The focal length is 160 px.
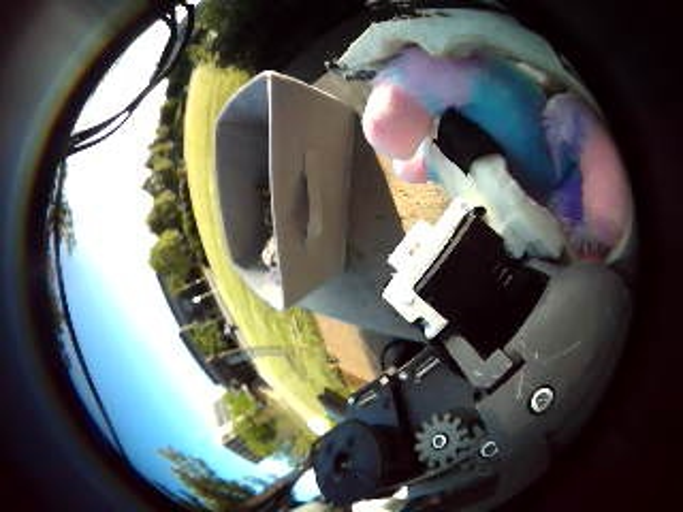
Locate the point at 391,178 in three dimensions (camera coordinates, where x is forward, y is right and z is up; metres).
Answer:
(0.228, 0.079, 0.114)

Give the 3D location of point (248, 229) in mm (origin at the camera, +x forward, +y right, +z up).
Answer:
(369, -227, 57)

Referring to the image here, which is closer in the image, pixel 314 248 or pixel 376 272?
pixel 314 248

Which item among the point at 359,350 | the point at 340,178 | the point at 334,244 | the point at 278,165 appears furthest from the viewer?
the point at 359,350

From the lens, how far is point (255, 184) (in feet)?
1.121

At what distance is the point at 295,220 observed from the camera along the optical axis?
198 mm

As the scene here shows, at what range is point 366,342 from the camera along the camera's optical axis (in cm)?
130.4

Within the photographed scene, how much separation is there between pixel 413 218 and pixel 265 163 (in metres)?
0.353

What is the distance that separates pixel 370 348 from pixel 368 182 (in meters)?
1.455

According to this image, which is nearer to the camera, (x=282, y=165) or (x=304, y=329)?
(x=282, y=165)

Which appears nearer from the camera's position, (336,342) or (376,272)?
(376,272)

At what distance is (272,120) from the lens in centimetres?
12.4

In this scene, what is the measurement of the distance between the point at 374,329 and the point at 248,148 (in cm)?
53.1

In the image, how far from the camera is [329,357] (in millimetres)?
1889

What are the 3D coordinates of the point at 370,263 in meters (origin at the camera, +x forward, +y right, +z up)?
(0.314, 0.059, -0.022)

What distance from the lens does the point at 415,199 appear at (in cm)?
21.9

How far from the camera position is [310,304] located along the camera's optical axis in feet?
1.755

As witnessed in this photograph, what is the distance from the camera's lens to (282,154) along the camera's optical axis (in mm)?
150

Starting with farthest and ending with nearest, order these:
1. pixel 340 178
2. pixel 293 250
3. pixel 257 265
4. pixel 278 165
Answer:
pixel 257 265
pixel 340 178
pixel 293 250
pixel 278 165

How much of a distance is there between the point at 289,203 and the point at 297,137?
7.8 centimetres

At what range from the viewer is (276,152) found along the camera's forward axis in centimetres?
14.3

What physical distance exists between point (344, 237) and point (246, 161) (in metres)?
0.282

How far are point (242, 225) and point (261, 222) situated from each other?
0.053 m
